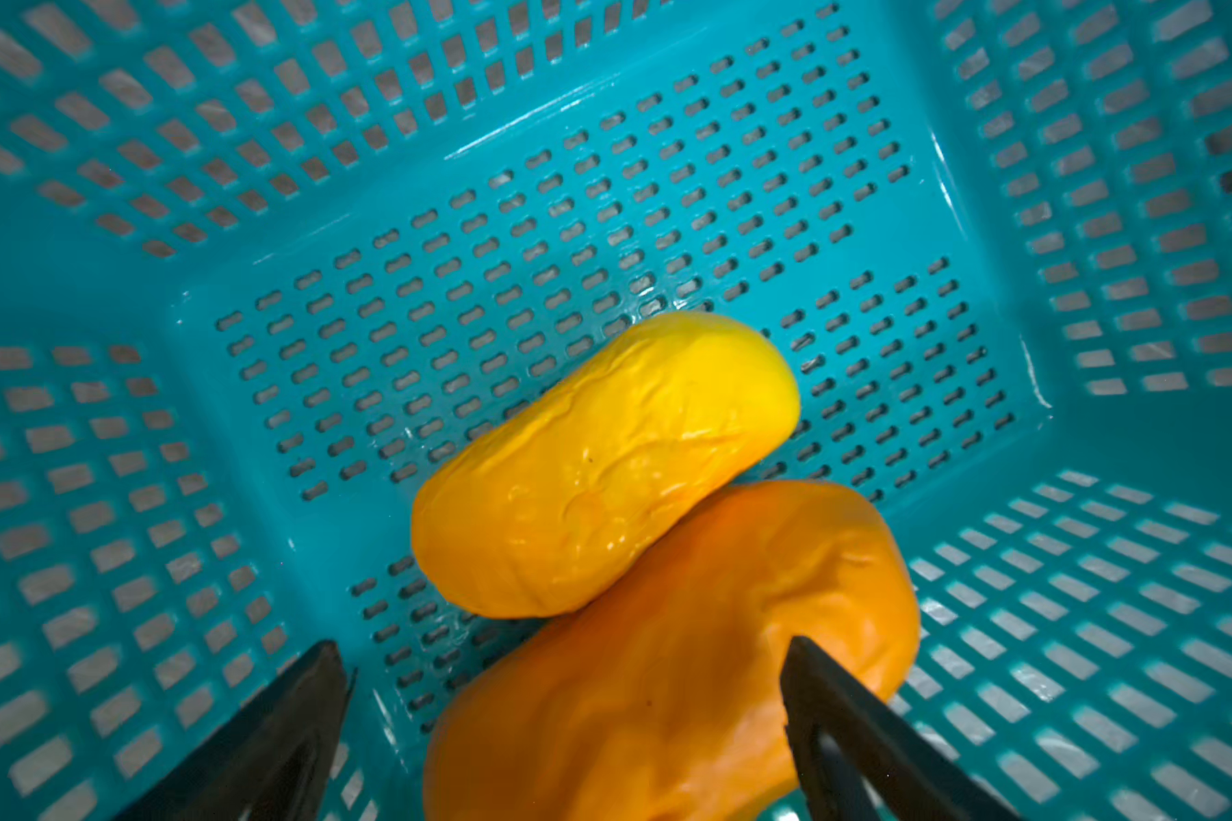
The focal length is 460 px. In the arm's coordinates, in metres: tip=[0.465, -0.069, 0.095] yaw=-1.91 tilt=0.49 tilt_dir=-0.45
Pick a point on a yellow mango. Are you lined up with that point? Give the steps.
Yellow mango: pixel (536, 517)
Spot straight below the gripper: (561, 607)
Gap right in the picture ≈ -0.006 m
Gap up in the picture ≈ 0.022 m
Picture right, in the arm's axes = (cos(yaw), sin(yaw)) = (cos(-1.91), sin(-1.91)) = (-0.333, -0.943)
Picture up, in the arm's axes = (-sin(yaw), cos(yaw)) = (0.943, -0.333)
Move = gap right * picture right + gap up * picture up = -0.006 * (-0.333, -0.943) + 0.022 * (0.943, -0.333) = (0.023, -0.002) m
Goal = tip + move = (0.465, -0.069) + (0.023, -0.002) = (0.488, -0.071) m
Distance to move = sqrt(0.023^2 + (-0.002)^2) = 0.023 m
Lined up (within 0.02 m)? 0.023 >= 0.02, so no
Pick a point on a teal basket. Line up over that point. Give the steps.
Teal basket: pixel (290, 229)
Spot straight below the gripper: (561, 607)
Gap right in the picture ≈ -0.089 m
Gap up in the picture ≈ 0.106 m
Picture right, in the arm's axes = (cos(yaw), sin(yaw)) = (cos(-1.91), sin(-1.91)) = (-0.333, -0.943)
Picture up, in the arm's axes = (-sin(yaw), cos(yaw)) = (0.943, -0.333)
Move = gap right * picture right + gap up * picture up = -0.089 * (-0.333, -0.943) + 0.106 * (0.943, -0.333) = (0.130, 0.049) m
Goal = tip + move = (0.465, -0.069) + (0.130, 0.049) = (0.595, -0.020) m
Distance to move = sqrt(0.130^2 + 0.049^2) = 0.139 m
Lined up before the move (within 0.02 m)? 0.139 >= 0.02, so no
